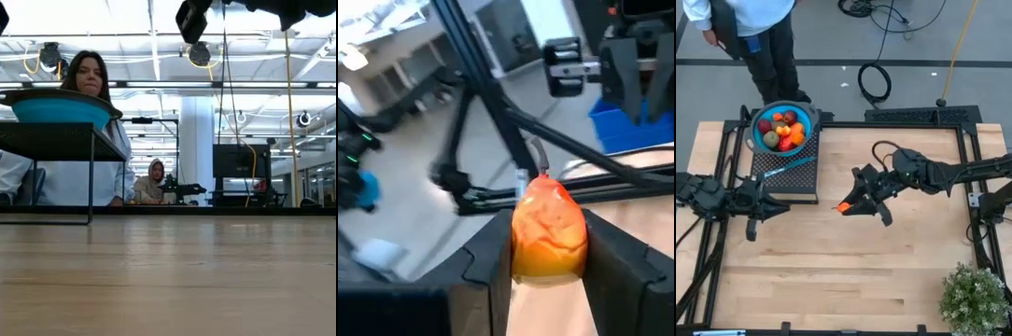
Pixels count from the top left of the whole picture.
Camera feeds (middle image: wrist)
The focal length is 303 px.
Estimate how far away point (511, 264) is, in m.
0.089
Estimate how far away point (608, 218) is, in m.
0.554
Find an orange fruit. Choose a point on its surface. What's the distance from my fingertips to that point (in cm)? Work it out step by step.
Where the fingertips would meet: pixel (542, 222), depth ≈ 10.9 cm
Orange fruit: pixel (546, 229), depth ≈ 9.0 cm
Ahead = object depth - fingertip depth = 9.0 - 10.9 = -1.9 cm
Right of the fingertips ≈ -0.1 cm
Down from the fingertips ≈ -0.1 cm
Straight-line distance = √(ahead² + right² + down²) = √((-1.9)² + (-0.1)² + (-0.1)²) = 1.9 cm
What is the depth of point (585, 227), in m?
0.091
